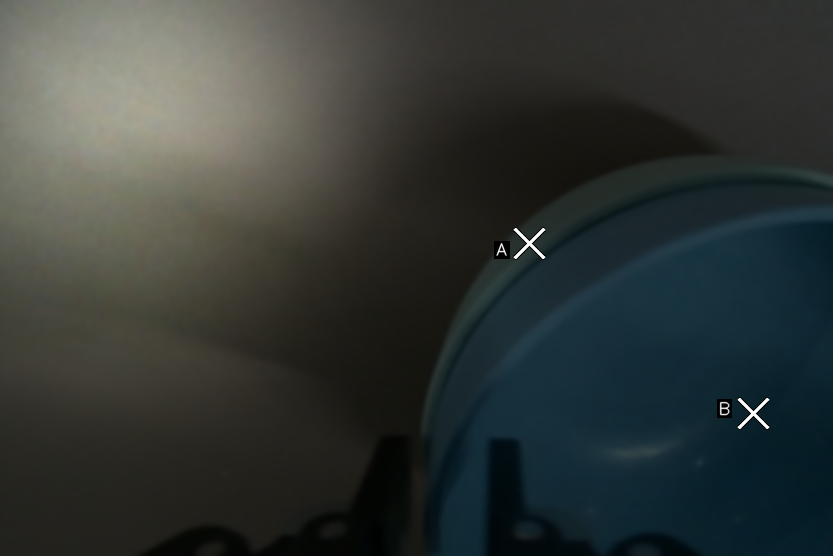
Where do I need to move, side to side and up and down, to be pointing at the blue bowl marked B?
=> 3.4in to the right / 0.4in up.
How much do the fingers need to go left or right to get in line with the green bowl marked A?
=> 0.7in to the right.
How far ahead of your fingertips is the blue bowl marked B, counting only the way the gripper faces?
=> Roughly 1.4in.
